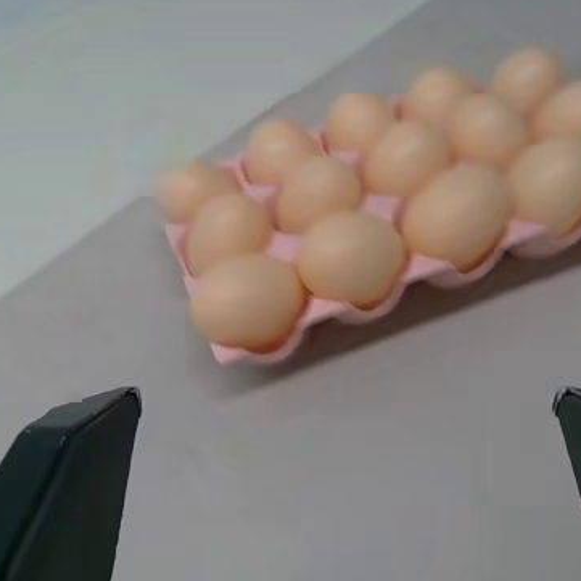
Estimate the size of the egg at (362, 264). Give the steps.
Physical size: about 4.1 cm
Opposite edges: (304, 236), (395, 281)
Size in pixels = sqrt((395 - 304)^2 + (281 - 236)^2) = 102 px
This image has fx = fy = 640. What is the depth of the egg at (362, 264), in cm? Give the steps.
Depth = focal length * physical size / size in pixels = 640 * 4.1 / 102 = 25.7 cm
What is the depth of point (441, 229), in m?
0.254
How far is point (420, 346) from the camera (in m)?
0.266
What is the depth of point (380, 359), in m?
0.265
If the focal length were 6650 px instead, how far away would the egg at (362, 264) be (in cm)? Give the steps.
Depth = focal length * physical size / size in pixels = 6650 * 4.1 / 102 = 267.3 cm
